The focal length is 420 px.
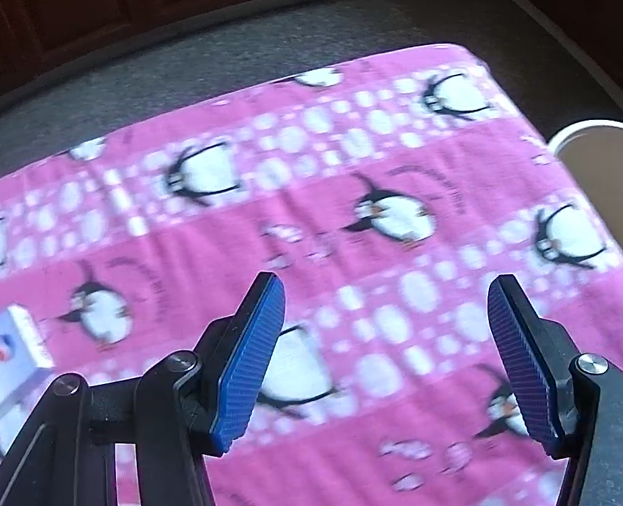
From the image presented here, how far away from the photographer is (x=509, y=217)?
240 mm

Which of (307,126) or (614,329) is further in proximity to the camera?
(307,126)

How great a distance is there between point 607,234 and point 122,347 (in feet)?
1.04

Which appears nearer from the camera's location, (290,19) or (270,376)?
(270,376)

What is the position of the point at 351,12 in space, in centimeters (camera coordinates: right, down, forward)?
(10.4, -74.2, 113.5)

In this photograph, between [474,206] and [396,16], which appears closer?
[474,206]

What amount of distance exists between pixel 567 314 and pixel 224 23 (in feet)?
4.05

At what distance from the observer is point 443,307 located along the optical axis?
221 mm

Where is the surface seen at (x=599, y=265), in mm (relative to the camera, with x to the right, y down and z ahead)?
(178, 15, 217)

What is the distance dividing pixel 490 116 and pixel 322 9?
1096mm

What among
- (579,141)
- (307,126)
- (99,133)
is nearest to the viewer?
(307,126)

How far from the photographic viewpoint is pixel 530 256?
0.23 m

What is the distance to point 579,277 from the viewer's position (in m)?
0.22

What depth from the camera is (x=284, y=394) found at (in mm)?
209

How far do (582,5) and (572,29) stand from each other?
0.328 feet

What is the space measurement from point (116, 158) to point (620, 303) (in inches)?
13.87

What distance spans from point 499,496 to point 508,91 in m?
1.08

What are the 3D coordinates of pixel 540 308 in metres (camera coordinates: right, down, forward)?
(0.129, 0.037, 0.213)

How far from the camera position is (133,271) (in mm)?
240

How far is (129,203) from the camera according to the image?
0.849 feet

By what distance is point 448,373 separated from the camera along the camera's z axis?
0.21m

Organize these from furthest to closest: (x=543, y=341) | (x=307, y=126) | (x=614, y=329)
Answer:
(x=307, y=126), (x=614, y=329), (x=543, y=341)

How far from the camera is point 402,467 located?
0.19m
